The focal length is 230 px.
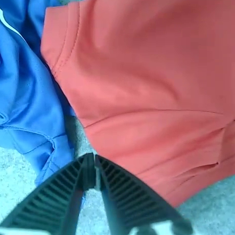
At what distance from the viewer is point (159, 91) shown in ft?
0.676

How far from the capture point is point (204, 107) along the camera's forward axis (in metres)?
0.211

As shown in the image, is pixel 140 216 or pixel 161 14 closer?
pixel 140 216

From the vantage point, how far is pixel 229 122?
21.3cm

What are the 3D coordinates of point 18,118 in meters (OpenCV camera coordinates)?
(-0.080, 0.001, 0.183)

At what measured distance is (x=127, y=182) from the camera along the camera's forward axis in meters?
0.103

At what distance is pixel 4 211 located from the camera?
0.837ft

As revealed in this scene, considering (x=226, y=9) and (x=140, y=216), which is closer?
(x=140, y=216)

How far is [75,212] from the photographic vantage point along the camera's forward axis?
0.323ft

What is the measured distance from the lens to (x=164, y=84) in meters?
0.206

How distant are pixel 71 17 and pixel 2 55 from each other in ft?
0.197

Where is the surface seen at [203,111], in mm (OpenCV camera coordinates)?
(77, -6, 211)

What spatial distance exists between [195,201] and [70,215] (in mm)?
195

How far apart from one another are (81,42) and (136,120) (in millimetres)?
81

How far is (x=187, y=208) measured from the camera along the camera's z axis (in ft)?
0.823

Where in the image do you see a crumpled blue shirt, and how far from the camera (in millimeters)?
(1, 73), 159 millimeters

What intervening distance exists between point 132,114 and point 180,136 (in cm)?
4.9

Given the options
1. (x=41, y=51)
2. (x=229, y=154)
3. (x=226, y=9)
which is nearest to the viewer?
(x=41, y=51)
